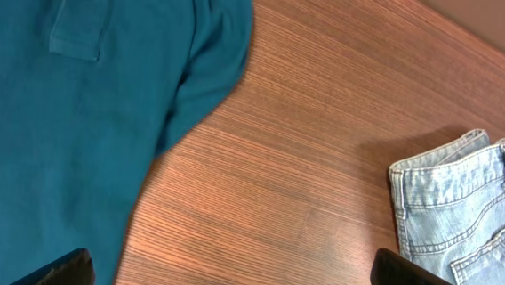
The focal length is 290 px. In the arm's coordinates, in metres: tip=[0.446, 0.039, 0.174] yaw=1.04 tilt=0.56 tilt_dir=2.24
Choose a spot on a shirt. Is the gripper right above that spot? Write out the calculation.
Shirt: at (58, 134)
Where the gripper would land: (190, 208)
Gap right in the image ≈ -0.103 m
Gap up in the image ≈ 0.061 m
Image right, in the arm's axes = (cos(yaw), sin(yaw)) = (cos(1.04), sin(1.04)) = (0.506, 0.862)
Image up, in the arm's axes = (-sin(yaw), cos(yaw)) = (-0.862, 0.506)
Move = gap right * image right + gap up * image up = -0.103 * (0.506, 0.862) + 0.061 * (-0.862, 0.506) = (-0.105, -0.058) m
Target = tip + move = (0.446, 0.039) + (-0.105, -0.058) = (0.341, -0.019) m
Length of the move = sqrt((-0.105)^2 + (-0.058)^2) = 0.120 m
Lined up (within 0.02 m)? 0.120 >= 0.02, so no
